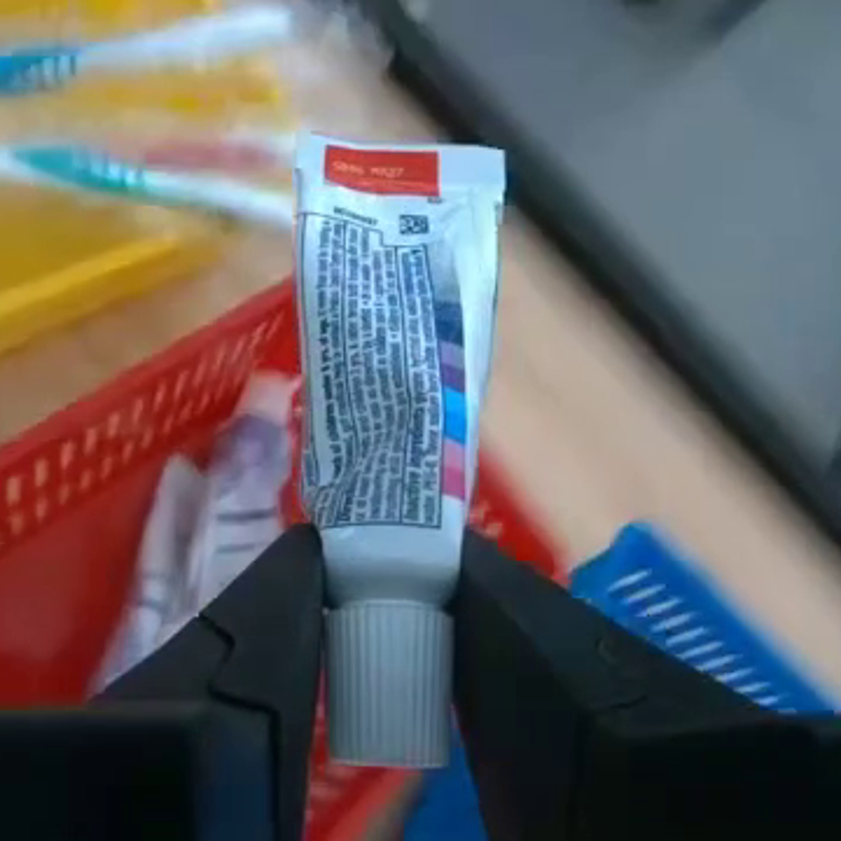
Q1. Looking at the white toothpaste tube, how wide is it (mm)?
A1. It measures about 23 mm.

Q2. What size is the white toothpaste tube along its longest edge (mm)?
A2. About 85 mm.

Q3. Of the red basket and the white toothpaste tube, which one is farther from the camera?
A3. Farther: the red basket

